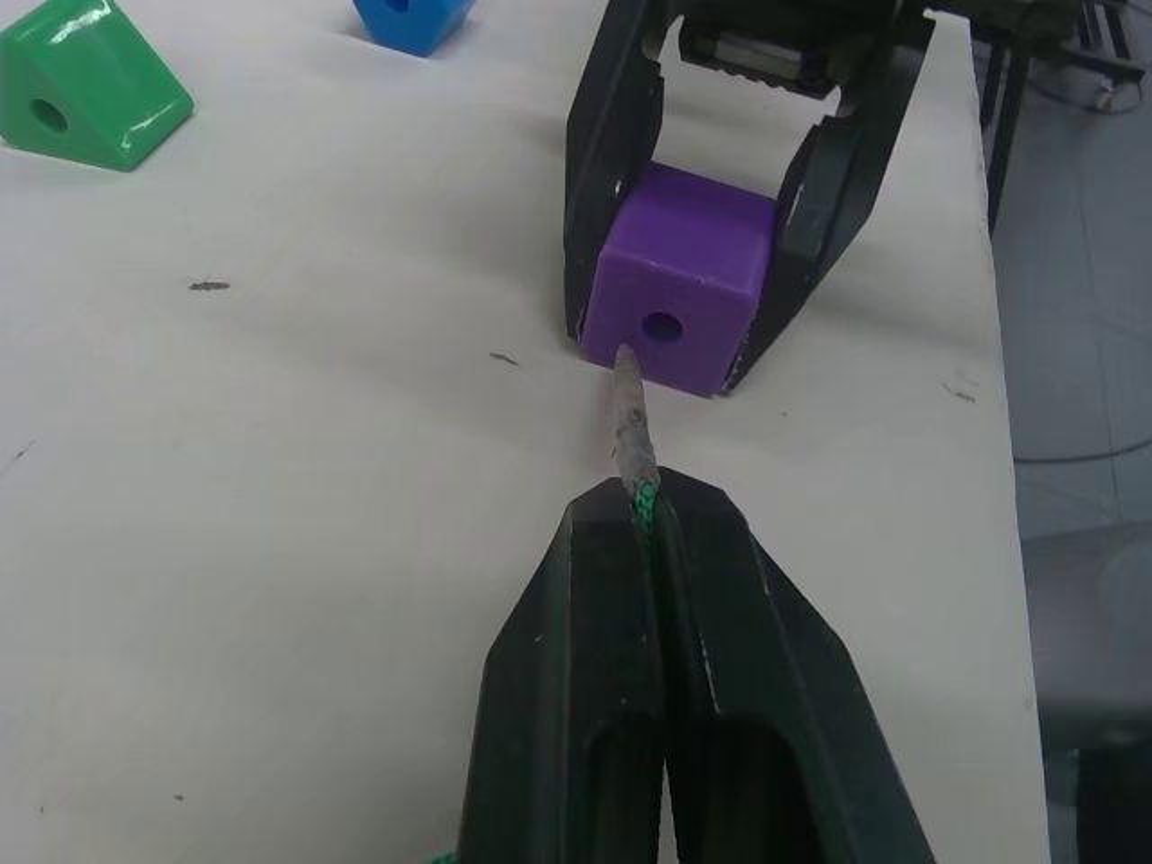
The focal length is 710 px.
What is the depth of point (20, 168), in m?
0.16
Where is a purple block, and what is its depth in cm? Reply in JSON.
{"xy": [681, 265], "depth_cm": 12.3}
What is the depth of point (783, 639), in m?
0.06
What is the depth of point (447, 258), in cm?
15.8
